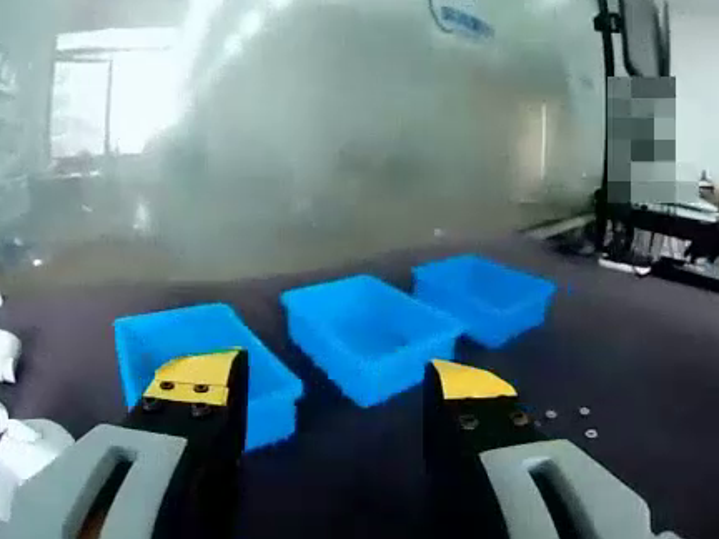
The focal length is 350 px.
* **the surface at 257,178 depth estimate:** 53.3 centimeters
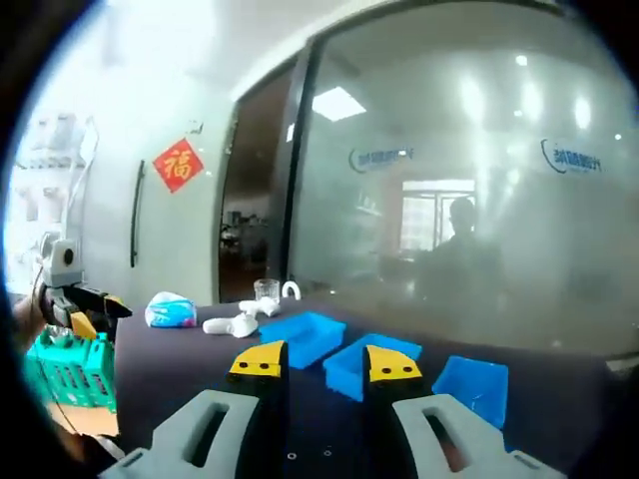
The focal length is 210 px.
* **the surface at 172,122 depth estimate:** 109.5 centimeters
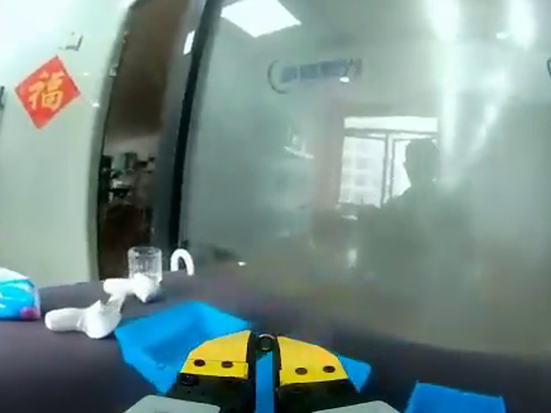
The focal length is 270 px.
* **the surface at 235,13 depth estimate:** 67.5 centimeters
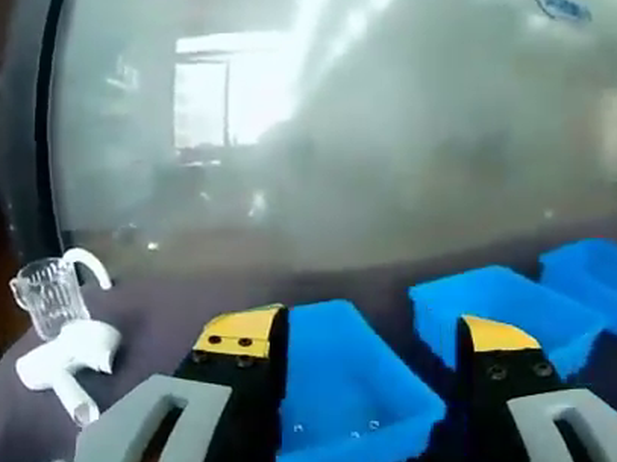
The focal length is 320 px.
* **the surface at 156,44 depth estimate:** 39.2 centimeters
